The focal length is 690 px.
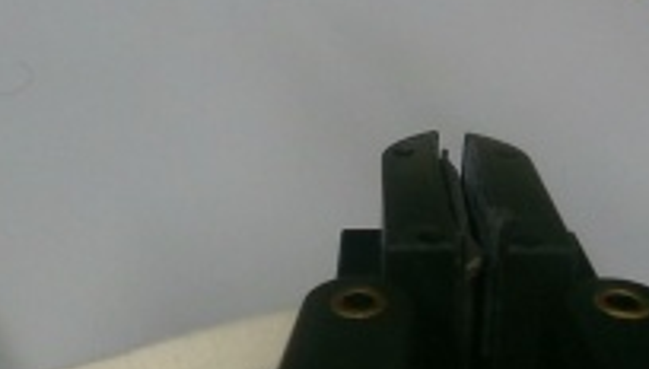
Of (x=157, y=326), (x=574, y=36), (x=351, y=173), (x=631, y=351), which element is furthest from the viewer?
(x=574, y=36)

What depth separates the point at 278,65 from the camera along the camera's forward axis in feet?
0.892

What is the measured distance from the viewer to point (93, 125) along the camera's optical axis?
0.863 feet

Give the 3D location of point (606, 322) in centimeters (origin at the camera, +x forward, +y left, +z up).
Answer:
(6.8, -2.8, -1.4)

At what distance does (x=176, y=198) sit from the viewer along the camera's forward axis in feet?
0.806

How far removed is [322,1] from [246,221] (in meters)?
0.104

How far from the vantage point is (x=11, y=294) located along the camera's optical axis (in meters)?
0.232

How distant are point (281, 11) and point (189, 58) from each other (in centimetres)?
4.3

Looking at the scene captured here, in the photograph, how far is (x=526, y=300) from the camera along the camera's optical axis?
7.7cm

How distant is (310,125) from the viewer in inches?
10.11

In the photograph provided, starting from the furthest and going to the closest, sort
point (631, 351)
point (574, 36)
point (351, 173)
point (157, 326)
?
1. point (574, 36)
2. point (351, 173)
3. point (157, 326)
4. point (631, 351)

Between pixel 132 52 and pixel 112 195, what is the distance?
0.064m

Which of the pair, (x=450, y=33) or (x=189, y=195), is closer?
(x=189, y=195)

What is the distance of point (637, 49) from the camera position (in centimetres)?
26.4

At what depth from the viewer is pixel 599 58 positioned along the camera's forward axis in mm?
263

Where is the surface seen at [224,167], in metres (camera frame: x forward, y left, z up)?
(0.250, 0.035, 0.007)

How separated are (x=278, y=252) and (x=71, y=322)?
0.222 ft

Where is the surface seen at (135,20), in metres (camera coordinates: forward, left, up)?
(0.287, 0.077, 0.067)

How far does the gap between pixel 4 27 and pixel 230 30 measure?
0.093 metres

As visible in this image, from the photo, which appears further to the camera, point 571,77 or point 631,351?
point 571,77

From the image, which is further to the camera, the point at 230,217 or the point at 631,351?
the point at 230,217

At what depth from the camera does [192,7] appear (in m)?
0.289

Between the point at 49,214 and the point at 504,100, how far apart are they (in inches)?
6.60
